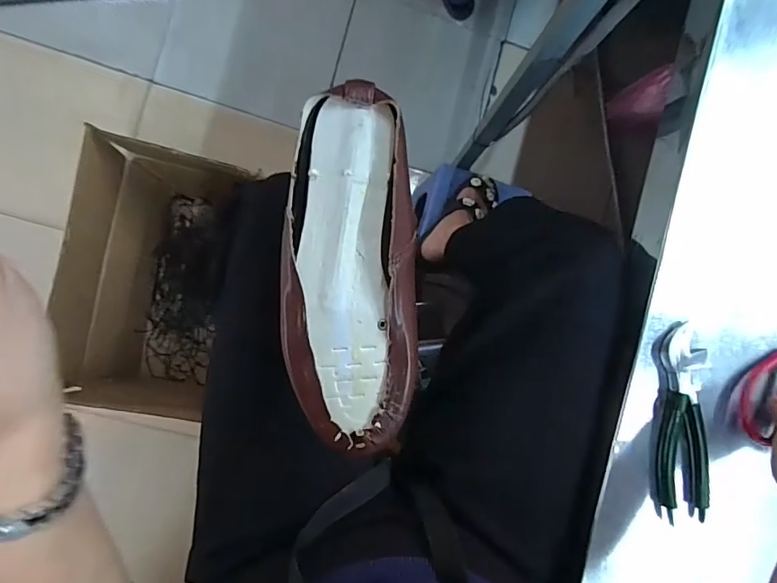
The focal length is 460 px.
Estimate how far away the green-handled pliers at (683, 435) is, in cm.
44.8
